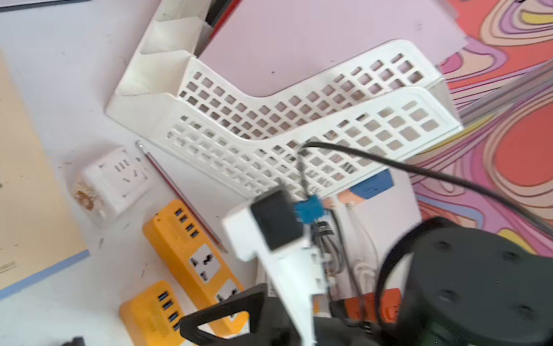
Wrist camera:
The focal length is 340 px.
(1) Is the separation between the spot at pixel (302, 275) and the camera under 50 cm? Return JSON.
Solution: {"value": true}
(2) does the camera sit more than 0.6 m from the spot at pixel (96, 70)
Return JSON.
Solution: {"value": false}
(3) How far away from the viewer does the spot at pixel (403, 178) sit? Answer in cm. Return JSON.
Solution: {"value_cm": 96.8}
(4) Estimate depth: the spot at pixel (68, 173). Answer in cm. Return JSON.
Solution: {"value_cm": 34.0}
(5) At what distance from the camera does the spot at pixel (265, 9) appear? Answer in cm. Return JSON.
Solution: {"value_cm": 39.3}
